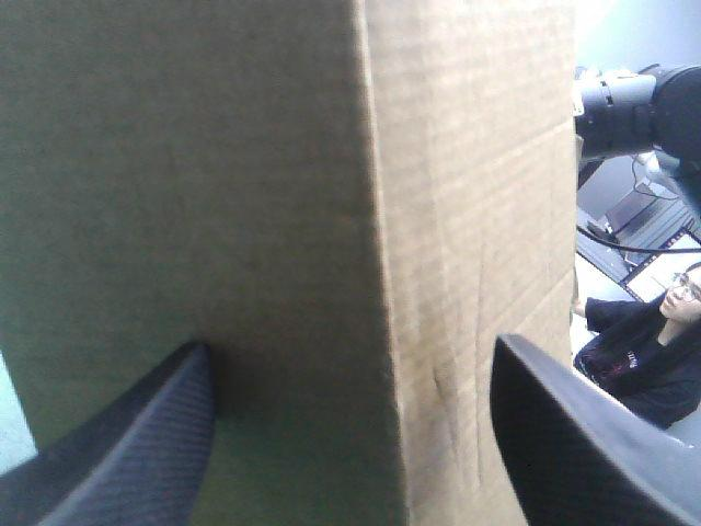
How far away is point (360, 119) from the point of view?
0.094 meters

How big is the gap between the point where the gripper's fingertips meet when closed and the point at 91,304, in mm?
61

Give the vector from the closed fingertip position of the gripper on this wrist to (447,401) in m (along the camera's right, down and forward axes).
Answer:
(0.022, 0.007, 0.006)

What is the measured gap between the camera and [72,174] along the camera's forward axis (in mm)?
116

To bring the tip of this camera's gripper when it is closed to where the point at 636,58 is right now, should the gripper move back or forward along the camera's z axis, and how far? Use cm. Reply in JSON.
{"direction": "forward", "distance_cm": 252.2}

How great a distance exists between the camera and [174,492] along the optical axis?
0.317 ft

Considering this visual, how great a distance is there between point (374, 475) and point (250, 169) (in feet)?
0.220

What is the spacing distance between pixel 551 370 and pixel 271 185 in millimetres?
61

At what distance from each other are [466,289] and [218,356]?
0.196ft

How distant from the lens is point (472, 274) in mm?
134

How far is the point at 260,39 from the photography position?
0.312 feet

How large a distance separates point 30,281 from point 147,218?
38 millimetres

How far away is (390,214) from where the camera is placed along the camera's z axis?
101mm

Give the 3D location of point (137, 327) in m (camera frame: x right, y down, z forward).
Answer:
(-0.046, 0.020, 0.121)

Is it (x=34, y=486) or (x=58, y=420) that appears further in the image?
(x=58, y=420)

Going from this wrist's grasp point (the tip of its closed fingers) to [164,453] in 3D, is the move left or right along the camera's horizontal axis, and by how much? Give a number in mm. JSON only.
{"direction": "left", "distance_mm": 32}

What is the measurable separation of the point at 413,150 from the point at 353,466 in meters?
0.066

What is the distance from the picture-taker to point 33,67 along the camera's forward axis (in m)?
0.112

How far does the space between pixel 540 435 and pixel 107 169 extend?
0.097 meters

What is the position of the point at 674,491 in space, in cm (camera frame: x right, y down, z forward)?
(3.8, 2.9, 6.3)

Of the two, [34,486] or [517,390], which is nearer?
[34,486]

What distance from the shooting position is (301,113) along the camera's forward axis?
9.6cm

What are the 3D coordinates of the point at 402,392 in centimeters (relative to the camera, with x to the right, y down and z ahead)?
(1.1, 3.2, 10.9)

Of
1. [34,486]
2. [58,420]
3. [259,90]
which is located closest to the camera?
[34,486]

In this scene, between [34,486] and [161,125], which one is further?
[161,125]

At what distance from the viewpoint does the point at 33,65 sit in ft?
0.366

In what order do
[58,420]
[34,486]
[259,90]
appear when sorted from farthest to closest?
[58,420] > [259,90] > [34,486]
